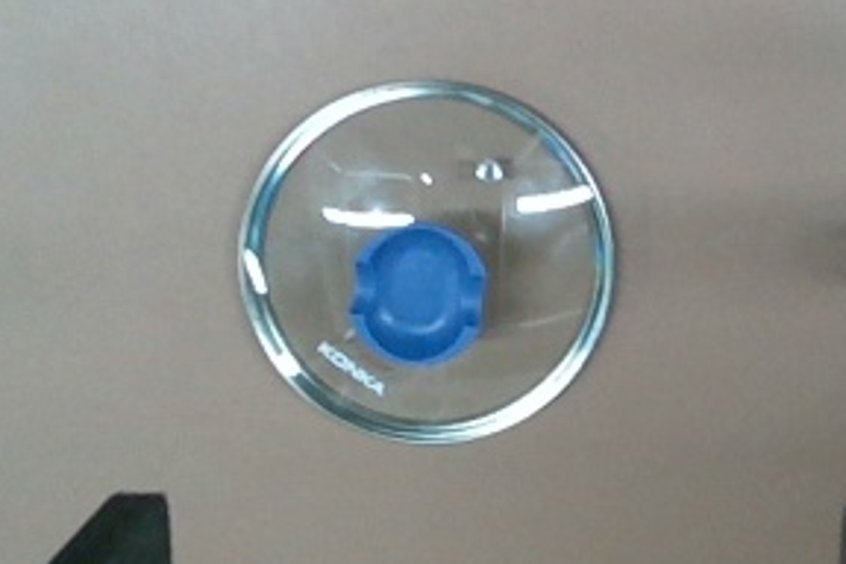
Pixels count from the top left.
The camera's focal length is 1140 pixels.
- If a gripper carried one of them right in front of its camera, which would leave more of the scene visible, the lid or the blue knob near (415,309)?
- The blue knob
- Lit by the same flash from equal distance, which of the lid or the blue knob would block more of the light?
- The lid
